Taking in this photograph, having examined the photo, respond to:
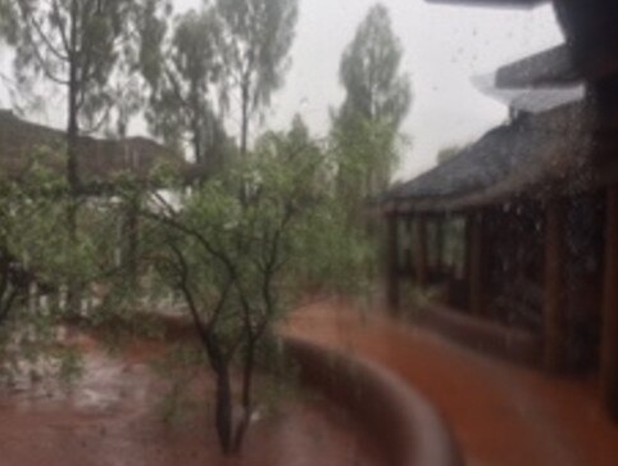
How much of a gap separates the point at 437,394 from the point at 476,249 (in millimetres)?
4831

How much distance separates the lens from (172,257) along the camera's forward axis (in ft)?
26.8

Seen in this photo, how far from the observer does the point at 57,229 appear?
9.89 metres

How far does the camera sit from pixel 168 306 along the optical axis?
878cm

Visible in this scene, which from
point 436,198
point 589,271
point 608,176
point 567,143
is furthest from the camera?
point 436,198

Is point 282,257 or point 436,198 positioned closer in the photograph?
point 282,257

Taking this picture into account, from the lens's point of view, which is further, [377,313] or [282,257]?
[377,313]

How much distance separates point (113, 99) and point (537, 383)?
13679mm

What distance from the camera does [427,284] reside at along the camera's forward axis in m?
18.0

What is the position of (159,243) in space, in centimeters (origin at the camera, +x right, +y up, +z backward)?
(-136, -9, -805)

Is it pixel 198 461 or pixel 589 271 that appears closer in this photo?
pixel 198 461

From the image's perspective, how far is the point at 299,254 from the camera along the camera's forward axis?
811cm

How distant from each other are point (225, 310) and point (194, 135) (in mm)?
14340

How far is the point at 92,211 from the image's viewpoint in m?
8.73

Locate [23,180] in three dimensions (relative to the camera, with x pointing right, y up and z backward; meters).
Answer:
(-3.27, 0.60, -10.09)

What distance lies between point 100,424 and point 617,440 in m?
5.05

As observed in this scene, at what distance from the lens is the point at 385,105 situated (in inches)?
1162

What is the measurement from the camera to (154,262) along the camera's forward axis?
8.14 m

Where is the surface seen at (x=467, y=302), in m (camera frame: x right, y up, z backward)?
(2.86, -1.25, -16.04)

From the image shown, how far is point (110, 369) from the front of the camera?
12.1 meters

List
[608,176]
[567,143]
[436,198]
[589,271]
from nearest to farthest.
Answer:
1. [608,176]
2. [567,143]
3. [589,271]
4. [436,198]

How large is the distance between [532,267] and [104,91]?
35.1 ft

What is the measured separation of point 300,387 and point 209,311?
223 centimetres
